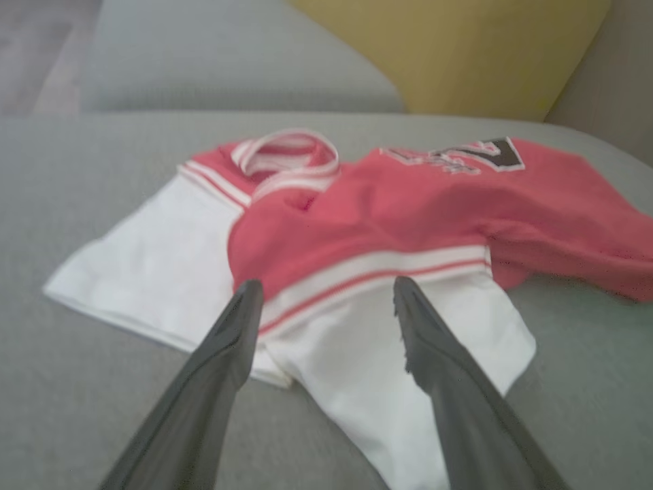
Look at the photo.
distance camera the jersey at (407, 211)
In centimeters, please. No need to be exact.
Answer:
18cm
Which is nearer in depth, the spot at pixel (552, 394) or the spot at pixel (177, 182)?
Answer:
the spot at pixel (552, 394)
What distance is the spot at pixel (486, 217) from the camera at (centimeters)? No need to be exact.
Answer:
20cm
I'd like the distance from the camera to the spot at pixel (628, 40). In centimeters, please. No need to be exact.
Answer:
60cm
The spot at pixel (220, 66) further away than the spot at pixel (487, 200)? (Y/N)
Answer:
Y
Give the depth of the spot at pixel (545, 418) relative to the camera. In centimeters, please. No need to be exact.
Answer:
17cm
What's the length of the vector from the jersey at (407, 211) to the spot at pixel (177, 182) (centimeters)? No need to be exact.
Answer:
16cm
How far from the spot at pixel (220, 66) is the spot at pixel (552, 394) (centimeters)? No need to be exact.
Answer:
58cm
